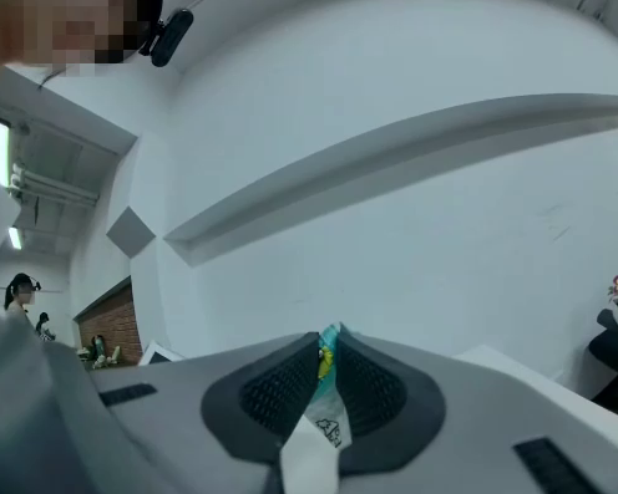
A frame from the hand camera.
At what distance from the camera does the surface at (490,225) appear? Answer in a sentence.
From the viewpoint of this photo, the surface at (490,225) is 472 millimeters away.
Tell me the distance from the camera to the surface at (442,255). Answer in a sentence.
The camera is separated from the surface at (442,255) by 530 millimeters.
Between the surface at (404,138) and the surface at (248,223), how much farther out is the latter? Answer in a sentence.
The depth offset of the surface at (248,223) relative to the surface at (404,138) is 272 millimeters.
